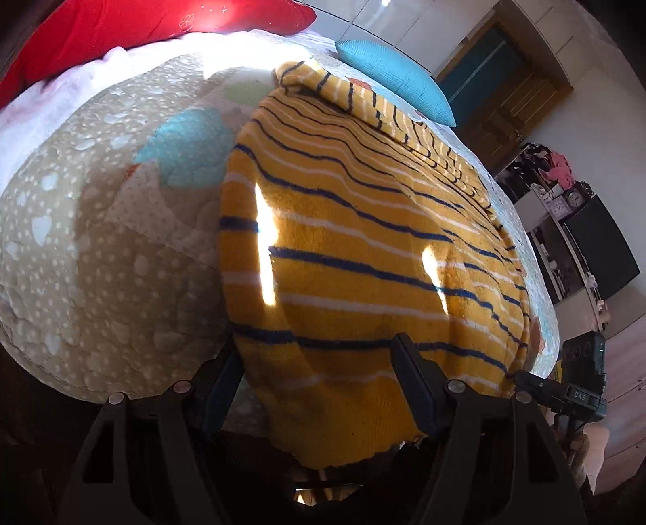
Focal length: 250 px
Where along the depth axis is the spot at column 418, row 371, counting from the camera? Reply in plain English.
From the viewpoint of this photo, the spot at column 418, row 371 is 83 mm away.
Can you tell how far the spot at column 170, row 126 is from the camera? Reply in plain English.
Seen from the camera, the spot at column 170, row 126 lies at a depth of 116 mm.
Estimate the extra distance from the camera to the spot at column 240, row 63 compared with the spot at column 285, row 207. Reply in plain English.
The offset in depth of the spot at column 240, row 63 relative to the spot at column 285, row 207 is 120 mm.
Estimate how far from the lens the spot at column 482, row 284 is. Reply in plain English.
From where the picture was taken, the spot at column 482, row 284 is about 173 mm away.
